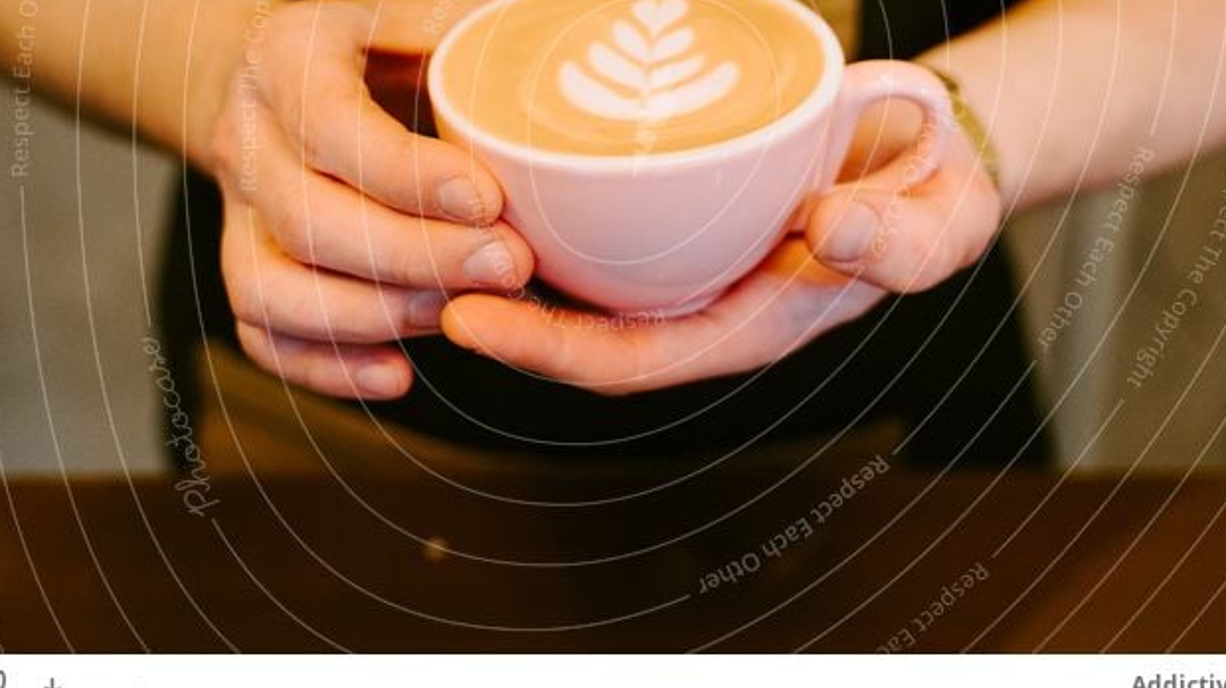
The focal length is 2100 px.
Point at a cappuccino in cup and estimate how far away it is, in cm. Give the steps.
Position in the image: (657, 125)
Endpoints: (439, 125), (950, 125)
Span in pixels = 950 - 439 = 511 px
Actual span: about 13.3 cm
Depth = focal length * actual span / span in pixels = 2100 * 13.3 / 511 = 54.7 cm
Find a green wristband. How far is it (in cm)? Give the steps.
Position in the image: (969, 125)
Endpoints: (932, 66), (999, 184)
Span in pixels = sqrt((999 - 932)^2 + (184 - 66)^2) = 136 px
Actual span: about 3.8 cm
Depth = focal length * actual span / span in pixels = 2100 * 3.8 / 136 = 58.7 cm
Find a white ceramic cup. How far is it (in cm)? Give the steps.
Position in the image: (693, 188)
Endpoints: (507, 208), (950, 113)
Span in pixels = sqrt((950 - 507)^2 + (208 - 113)^2) = 453 px
Actual span: about 11.6 cm
Depth = focal length * actual span / span in pixels = 2100 * 11.6 / 453 = 53.8 cm
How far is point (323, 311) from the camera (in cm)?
58.1
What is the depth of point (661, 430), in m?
0.602
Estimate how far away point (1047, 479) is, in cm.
61.1
